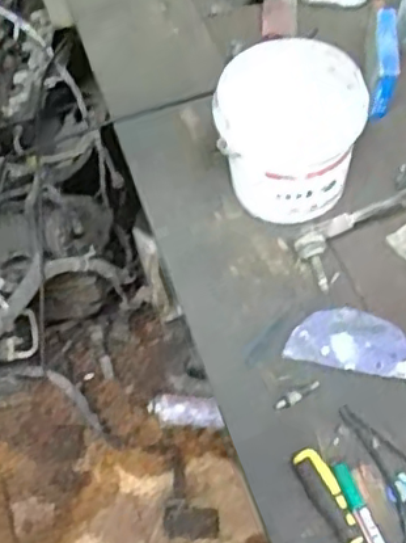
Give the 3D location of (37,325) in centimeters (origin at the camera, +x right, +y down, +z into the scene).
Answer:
(-29.4, 9.5, 131.7)

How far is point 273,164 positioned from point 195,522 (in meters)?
0.848

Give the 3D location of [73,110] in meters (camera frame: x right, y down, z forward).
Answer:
(-0.254, -0.315, 1.427)

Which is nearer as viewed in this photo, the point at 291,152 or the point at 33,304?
the point at 291,152

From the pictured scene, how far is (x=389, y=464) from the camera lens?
0.737 m

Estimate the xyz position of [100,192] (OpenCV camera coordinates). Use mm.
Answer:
(-221, -171, 1576)

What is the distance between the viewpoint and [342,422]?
759mm

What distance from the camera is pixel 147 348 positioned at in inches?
61.37

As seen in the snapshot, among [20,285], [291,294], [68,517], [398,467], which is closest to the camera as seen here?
[398,467]

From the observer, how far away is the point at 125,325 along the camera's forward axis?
5.180 ft

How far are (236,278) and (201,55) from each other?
15.98 inches

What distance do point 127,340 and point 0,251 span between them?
0.392 m

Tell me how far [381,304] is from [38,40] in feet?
2.817

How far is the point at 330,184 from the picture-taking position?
0.834m

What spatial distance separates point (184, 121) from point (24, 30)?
526 millimetres

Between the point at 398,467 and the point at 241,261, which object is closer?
the point at 398,467

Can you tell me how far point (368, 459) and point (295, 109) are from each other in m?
0.364

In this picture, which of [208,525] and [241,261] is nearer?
[241,261]

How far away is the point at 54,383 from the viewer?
1.501 m

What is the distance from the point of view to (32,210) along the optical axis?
4.499ft

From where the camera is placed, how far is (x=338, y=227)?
0.831 m

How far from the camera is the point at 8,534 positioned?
140.0 centimetres

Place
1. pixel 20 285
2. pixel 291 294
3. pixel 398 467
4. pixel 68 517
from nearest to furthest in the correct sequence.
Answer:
1. pixel 398 467
2. pixel 291 294
3. pixel 20 285
4. pixel 68 517
